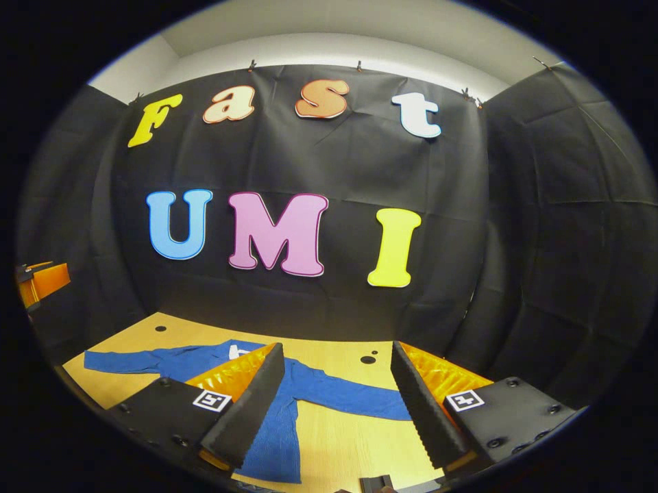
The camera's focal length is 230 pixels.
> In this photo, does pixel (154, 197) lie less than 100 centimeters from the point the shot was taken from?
Yes
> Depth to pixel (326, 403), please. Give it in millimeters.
Pixel (326, 403) sits about 430 millimeters away.
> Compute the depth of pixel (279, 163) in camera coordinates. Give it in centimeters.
I'd say 67.6 centimeters.
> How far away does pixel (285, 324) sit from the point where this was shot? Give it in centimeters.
Pixel (285, 324) sits about 79.0 centimeters away.
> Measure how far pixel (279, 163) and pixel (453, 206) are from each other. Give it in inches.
About 25.1 inches, straight-line.
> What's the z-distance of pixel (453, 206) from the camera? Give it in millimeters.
Around 702 millimeters.
